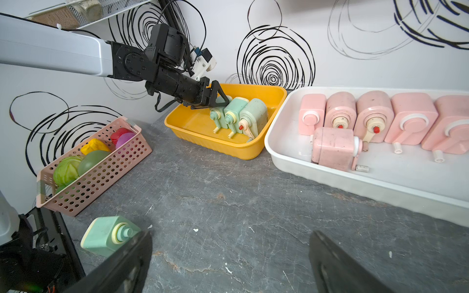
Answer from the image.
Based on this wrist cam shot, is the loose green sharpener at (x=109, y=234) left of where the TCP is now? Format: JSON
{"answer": true}
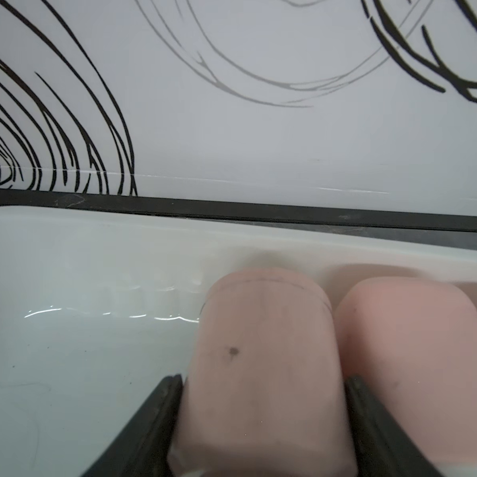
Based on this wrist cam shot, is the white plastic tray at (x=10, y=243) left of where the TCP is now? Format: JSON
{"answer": true}
